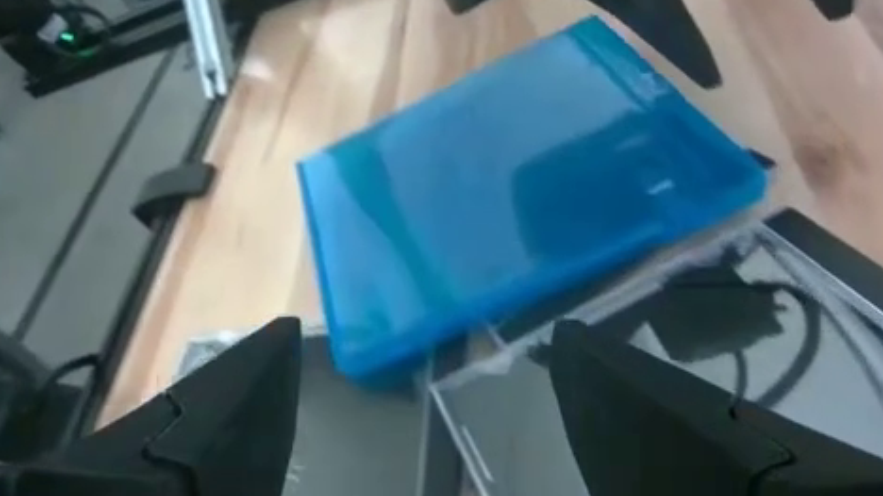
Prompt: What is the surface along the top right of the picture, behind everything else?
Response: A light wooden tabletop

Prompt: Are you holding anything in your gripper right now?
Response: No, your gripper's fingers are open and nothing is held between them.

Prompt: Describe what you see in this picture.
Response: A translucent blue plastic case lies on a light wooden table beside clear plastic containers, with black gripper fingers in the foreground and a grey floor to the left.

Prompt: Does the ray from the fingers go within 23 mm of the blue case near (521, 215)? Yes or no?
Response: no

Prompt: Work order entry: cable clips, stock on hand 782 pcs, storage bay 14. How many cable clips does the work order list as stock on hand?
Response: The work order lists 782 pcs of cable clips on hand.

